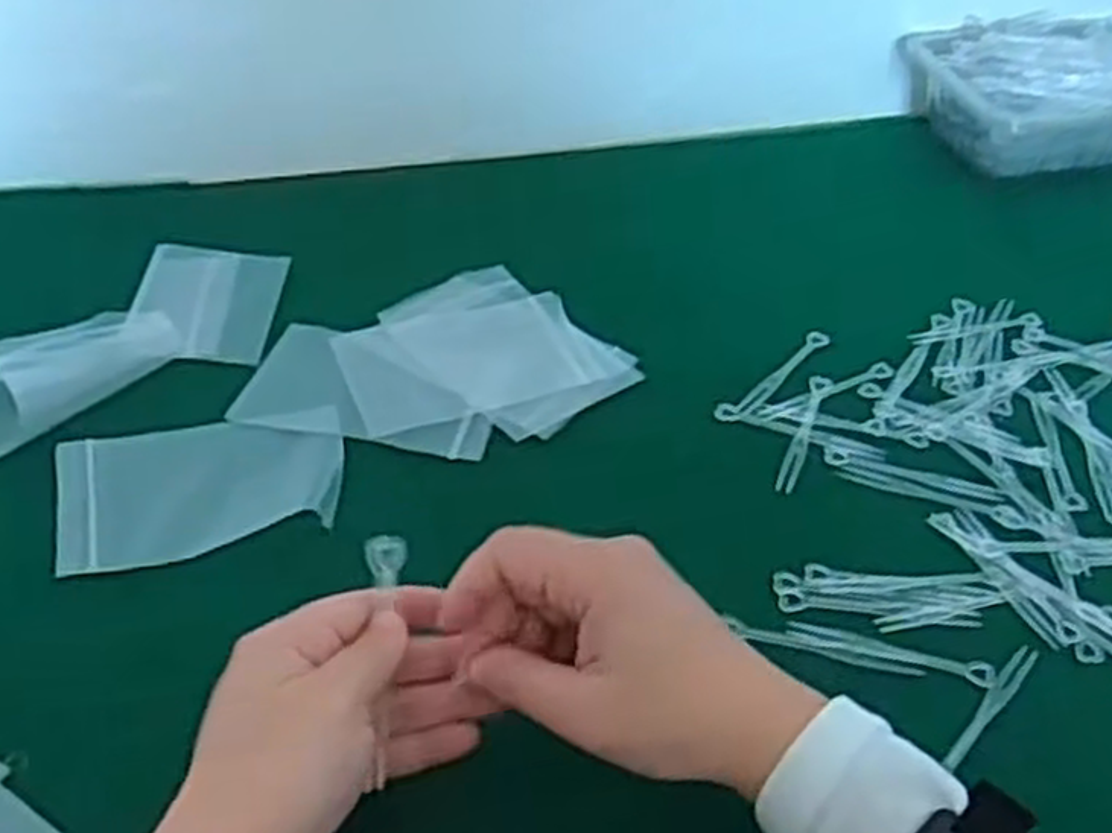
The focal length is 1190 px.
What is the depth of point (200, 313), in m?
0.61
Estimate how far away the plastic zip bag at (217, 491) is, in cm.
52.4
